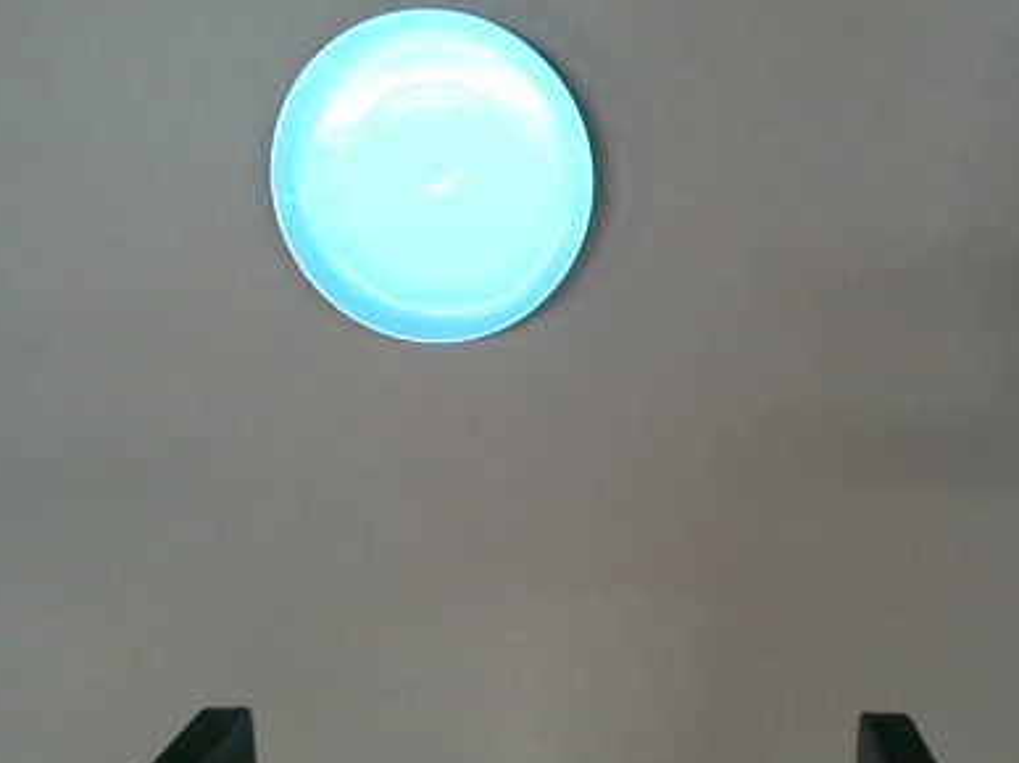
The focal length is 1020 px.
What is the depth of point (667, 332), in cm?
60.3
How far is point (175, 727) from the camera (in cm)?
68.7
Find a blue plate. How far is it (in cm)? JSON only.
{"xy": [433, 177], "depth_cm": 58.9}
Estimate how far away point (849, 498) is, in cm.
61.6
